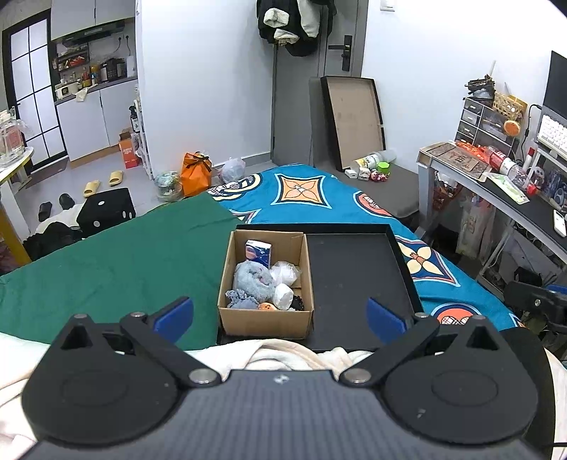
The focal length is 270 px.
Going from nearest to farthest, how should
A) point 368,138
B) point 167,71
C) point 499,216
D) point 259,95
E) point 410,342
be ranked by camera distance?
1. point 410,342
2. point 499,216
3. point 368,138
4. point 167,71
5. point 259,95

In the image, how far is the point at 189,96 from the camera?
147.6 cm

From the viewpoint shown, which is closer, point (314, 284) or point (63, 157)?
point (314, 284)

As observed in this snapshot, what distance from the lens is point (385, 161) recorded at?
1086 millimetres

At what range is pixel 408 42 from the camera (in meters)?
0.828

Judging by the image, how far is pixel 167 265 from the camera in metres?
0.601

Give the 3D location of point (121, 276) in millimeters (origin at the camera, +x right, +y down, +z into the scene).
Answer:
(-394, 101, 562)

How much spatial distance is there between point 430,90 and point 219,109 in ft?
4.375

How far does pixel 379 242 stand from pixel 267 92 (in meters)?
1.548

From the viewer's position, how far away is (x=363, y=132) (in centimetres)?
110.3

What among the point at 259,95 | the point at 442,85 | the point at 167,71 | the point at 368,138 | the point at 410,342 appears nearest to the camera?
the point at 410,342

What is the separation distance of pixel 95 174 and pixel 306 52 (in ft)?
6.647

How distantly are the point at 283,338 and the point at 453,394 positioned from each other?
0.421 meters

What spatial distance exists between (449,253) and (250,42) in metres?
1.698

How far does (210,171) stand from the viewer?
160.0cm

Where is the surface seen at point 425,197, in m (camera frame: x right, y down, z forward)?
(0.471, -0.124, 0.762)

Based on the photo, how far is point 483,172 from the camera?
1.812ft

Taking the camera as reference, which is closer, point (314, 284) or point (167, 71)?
point (314, 284)

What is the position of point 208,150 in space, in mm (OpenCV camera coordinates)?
(-521, -613, 1770)

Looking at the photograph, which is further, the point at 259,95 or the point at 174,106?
the point at 259,95

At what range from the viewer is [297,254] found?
1.882ft

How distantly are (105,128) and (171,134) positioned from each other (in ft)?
3.993

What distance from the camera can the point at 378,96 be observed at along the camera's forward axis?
3.603ft
